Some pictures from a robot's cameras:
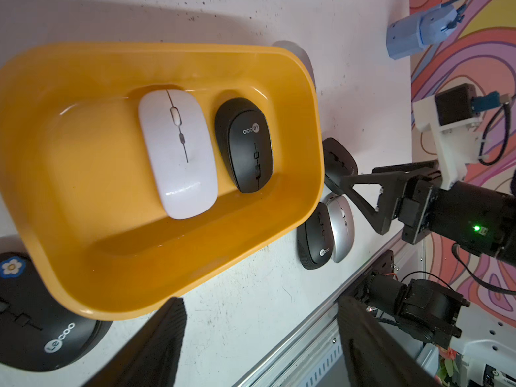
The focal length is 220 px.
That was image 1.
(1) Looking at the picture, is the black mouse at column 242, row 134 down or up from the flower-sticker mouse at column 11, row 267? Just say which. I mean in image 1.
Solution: up
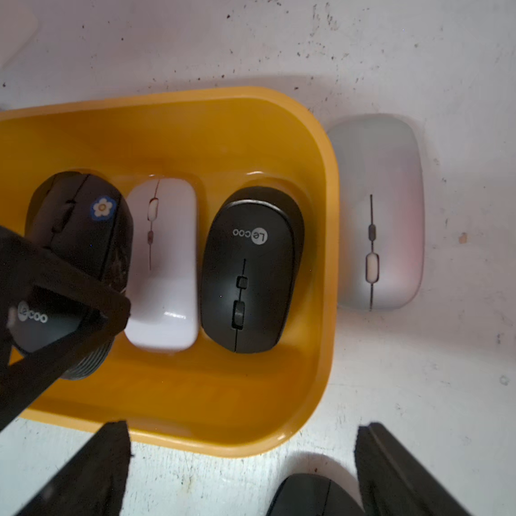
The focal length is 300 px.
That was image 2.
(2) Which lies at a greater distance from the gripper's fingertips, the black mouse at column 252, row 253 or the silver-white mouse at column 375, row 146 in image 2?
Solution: the silver-white mouse
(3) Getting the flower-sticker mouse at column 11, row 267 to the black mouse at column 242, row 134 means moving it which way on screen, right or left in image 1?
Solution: right
